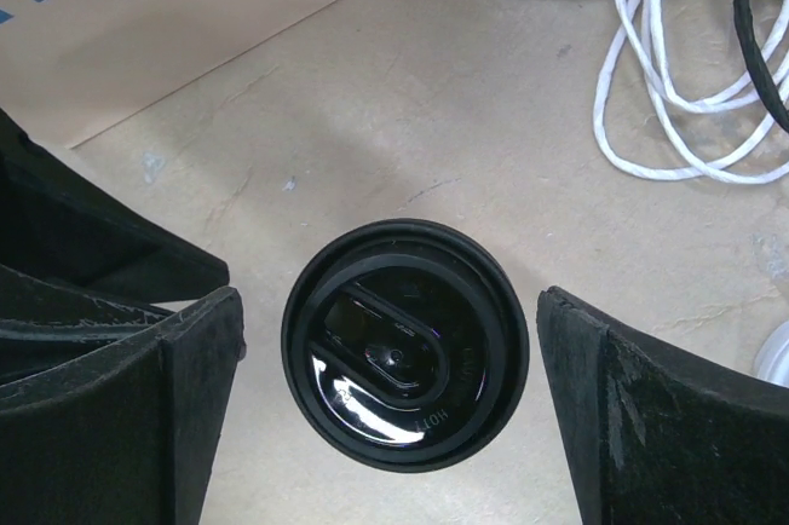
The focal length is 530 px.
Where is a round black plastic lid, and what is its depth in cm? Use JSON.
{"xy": [404, 326], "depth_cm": 16.9}
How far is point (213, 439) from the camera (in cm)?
12.4
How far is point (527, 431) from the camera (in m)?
0.274
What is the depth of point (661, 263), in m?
0.256
